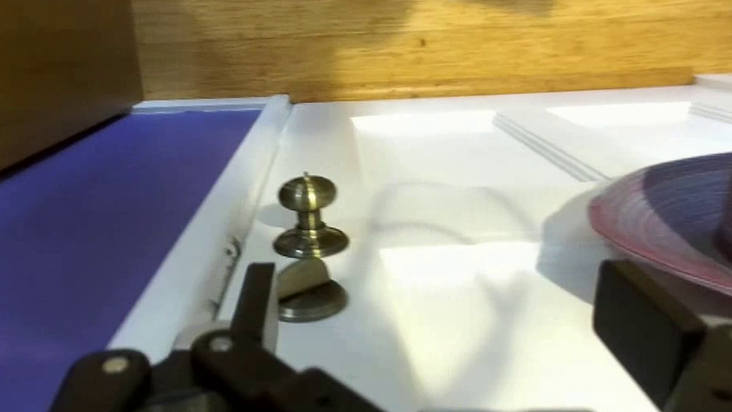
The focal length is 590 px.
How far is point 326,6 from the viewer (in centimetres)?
133.8

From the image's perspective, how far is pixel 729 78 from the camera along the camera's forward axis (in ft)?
4.611

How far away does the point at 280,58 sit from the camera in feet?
4.475

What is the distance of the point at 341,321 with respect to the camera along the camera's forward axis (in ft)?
1.319

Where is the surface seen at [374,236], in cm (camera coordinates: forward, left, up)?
(55.4, -0.7, -2.8)

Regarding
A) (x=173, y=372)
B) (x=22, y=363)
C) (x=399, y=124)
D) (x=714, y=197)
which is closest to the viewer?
(x=173, y=372)

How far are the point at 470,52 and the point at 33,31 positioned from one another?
93.1cm

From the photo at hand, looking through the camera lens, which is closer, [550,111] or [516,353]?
[516,353]

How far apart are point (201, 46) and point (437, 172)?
0.754 meters

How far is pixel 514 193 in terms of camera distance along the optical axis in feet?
2.227

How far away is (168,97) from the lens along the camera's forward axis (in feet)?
4.477

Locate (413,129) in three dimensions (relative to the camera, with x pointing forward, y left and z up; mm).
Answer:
(1161, -91, 148)

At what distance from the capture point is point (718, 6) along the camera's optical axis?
144.3cm

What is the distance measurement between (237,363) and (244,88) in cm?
133.2

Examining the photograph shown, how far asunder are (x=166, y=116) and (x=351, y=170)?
61.1cm

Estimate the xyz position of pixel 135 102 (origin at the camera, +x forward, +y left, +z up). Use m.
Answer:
(1.300, 0.518, 0.233)

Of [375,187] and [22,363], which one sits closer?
[22,363]

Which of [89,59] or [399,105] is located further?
[399,105]

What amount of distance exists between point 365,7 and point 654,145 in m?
0.701

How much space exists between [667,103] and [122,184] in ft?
3.550

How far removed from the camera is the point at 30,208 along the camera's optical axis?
64.6cm

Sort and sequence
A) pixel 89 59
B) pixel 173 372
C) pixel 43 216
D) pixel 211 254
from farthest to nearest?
pixel 89 59, pixel 43 216, pixel 211 254, pixel 173 372

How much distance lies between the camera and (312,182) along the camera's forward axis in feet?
1.665
